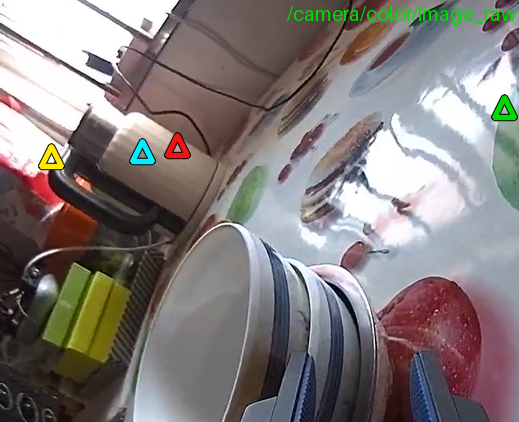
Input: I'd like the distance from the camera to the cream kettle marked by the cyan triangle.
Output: 62.6 centimetres
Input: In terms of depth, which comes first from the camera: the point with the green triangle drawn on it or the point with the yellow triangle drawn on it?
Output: The point with the green triangle drawn on it
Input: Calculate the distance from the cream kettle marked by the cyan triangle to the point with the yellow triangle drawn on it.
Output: 36.0 centimetres
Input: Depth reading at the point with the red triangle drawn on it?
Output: 66.1 centimetres
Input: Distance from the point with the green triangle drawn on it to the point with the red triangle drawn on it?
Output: 52.8 centimetres
